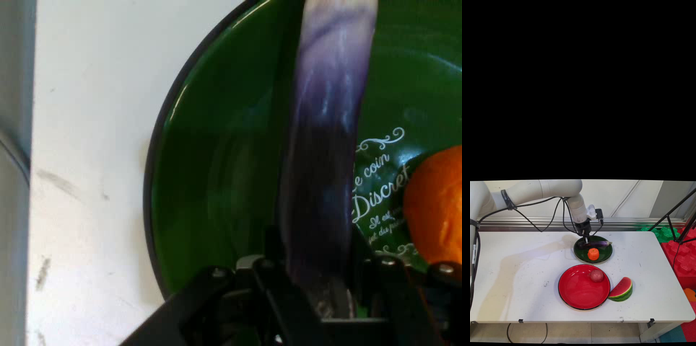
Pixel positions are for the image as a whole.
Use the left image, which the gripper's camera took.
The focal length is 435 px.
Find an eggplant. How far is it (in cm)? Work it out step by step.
Location: (325, 166)
Opposite edges: (290, 143), (354, 151)
Size in pixels = sqrt((354 - 290)^2 + (151 - 143)^2) = 64 px
Actual size: about 2.5 cm
Depth = focal length * actual size / size in pixels = 435 * 2.5 / 64 = 17.0 cm
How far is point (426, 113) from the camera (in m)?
0.216
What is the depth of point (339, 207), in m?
0.166
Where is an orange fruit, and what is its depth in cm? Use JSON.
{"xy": [437, 205], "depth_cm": 18.2}
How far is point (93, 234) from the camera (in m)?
0.248
